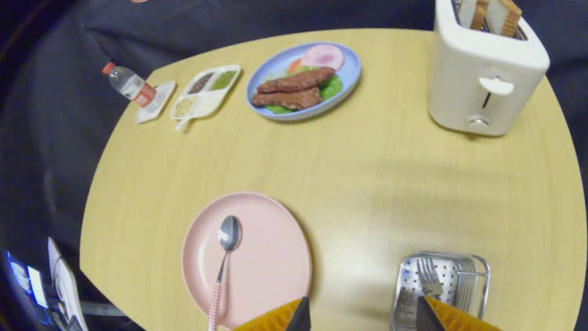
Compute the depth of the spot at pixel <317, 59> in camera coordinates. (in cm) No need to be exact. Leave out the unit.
44

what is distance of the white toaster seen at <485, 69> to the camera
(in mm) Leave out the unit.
178

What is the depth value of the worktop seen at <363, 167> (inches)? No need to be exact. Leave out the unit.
13

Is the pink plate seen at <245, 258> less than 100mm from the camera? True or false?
False

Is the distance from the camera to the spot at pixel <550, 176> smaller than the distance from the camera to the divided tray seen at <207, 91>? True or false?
True

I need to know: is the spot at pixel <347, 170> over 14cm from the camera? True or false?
True

